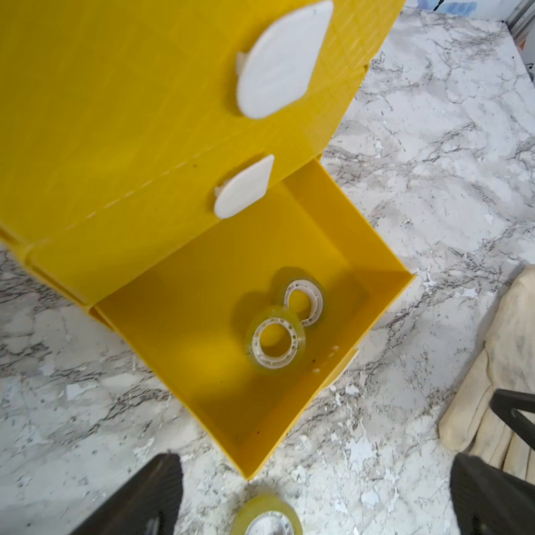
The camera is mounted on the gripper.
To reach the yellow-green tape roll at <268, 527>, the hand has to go left.
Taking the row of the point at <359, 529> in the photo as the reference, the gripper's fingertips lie above it.
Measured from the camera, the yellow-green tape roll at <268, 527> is 24 cm away.
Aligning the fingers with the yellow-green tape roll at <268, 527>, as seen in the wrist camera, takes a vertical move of 17 cm down.
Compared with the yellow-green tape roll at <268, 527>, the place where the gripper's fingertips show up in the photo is higher.
